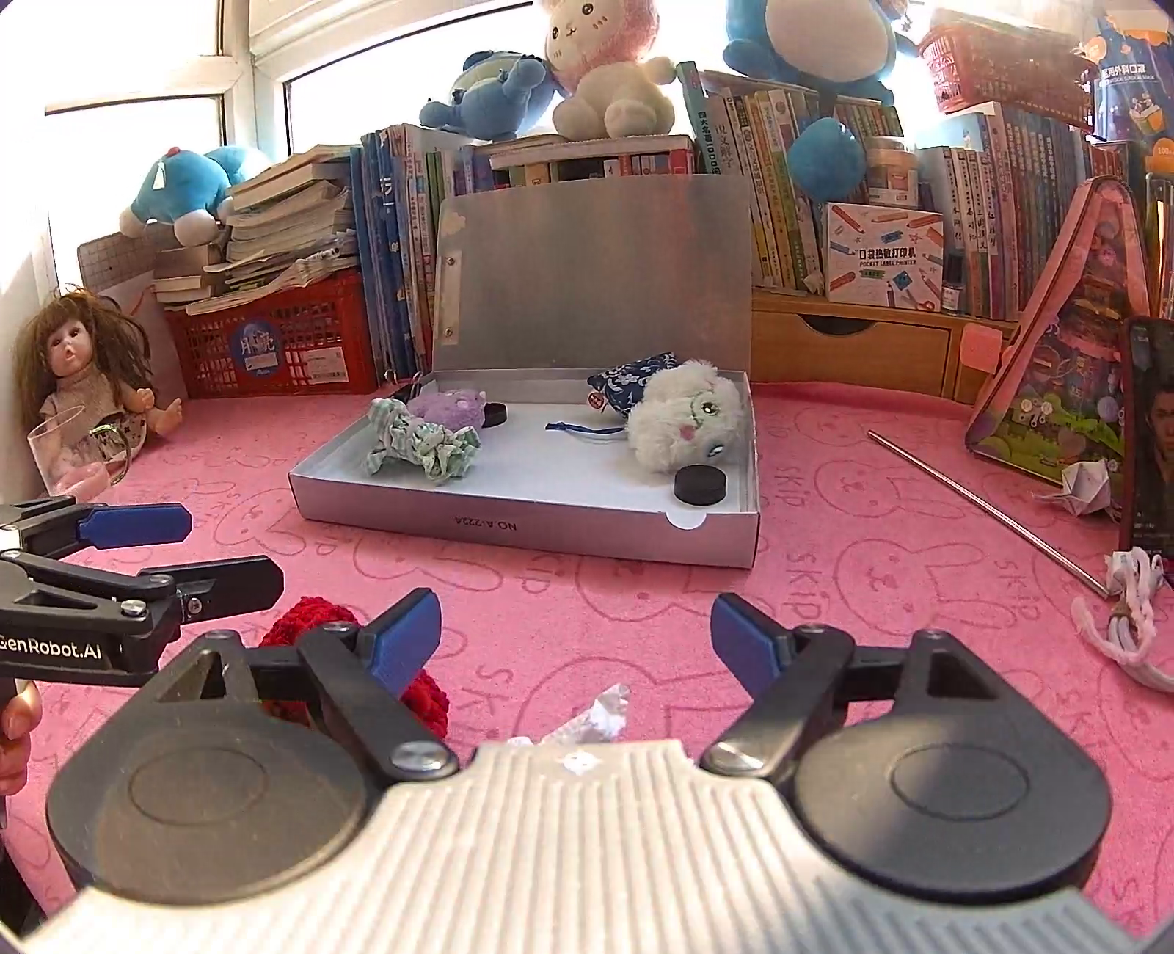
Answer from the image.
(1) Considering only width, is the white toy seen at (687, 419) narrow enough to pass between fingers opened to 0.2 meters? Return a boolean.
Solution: True
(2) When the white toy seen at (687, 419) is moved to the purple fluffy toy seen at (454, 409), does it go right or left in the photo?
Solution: Left.
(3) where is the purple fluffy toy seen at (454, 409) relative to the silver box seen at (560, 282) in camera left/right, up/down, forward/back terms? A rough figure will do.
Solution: Left: 0.08 meters, down: 0.13 meters, back: 0.08 meters.
